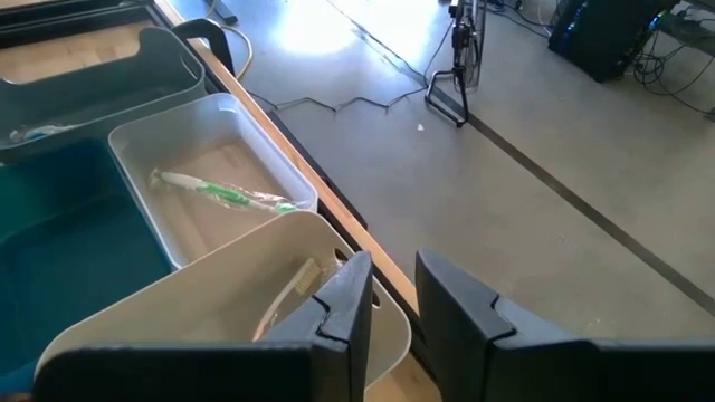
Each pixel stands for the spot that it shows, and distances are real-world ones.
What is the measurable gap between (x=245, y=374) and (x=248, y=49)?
92.88 inches

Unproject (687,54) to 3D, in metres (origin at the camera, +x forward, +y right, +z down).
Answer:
(2.373, 2.147, -0.973)

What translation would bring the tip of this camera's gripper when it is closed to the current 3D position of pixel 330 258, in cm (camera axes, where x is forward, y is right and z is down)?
(18.5, -3.9, 2.9)

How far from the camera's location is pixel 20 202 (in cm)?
32.5

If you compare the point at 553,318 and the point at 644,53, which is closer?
the point at 553,318

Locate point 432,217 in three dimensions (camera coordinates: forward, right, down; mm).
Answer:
(1481, 280, 69)

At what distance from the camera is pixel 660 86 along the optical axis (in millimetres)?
2281

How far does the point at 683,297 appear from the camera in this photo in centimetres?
137.1

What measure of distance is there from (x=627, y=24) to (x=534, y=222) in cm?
149.6

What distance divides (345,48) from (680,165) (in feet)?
6.37

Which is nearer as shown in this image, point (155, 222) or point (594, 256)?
point (155, 222)

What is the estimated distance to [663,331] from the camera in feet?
4.19

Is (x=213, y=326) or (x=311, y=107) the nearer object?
(x=213, y=326)

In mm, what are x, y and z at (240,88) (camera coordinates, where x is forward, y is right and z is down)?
(486, -168, -151)

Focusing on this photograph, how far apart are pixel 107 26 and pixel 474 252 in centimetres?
127.4

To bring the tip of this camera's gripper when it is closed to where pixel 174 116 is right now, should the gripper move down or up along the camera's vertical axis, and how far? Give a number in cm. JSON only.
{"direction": "up", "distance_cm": 10.4}

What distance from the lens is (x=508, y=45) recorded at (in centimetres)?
244.5

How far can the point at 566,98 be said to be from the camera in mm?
2112

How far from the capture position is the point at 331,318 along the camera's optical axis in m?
0.06

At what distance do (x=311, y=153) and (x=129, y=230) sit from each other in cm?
131.1

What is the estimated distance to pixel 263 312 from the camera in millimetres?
305

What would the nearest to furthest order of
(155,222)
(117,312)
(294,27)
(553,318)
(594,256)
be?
(117,312) < (155,222) < (553,318) < (594,256) < (294,27)

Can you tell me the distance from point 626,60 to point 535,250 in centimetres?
163.2

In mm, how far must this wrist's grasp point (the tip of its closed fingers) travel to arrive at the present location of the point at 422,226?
1361

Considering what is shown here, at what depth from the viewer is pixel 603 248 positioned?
4.840 ft

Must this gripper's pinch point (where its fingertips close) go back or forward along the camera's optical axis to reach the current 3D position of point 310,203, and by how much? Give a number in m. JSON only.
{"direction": "forward", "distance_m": 0.211}

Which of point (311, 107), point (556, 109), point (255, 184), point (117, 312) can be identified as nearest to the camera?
point (117, 312)
